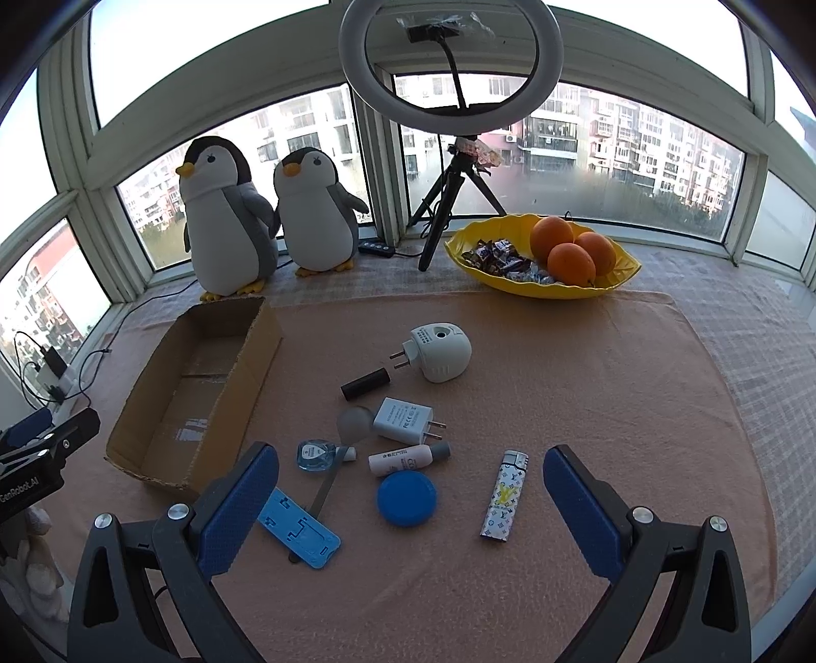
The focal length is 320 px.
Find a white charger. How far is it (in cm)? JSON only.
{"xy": [403, 422], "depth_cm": 28.2}
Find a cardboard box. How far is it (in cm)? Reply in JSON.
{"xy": [177, 436], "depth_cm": 30.9}
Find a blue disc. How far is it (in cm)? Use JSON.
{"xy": [406, 495], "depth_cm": 24.3}
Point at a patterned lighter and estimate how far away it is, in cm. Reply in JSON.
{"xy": [497, 526], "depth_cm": 21.9}
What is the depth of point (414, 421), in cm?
28.2
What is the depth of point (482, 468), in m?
0.27
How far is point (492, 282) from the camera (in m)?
0.39
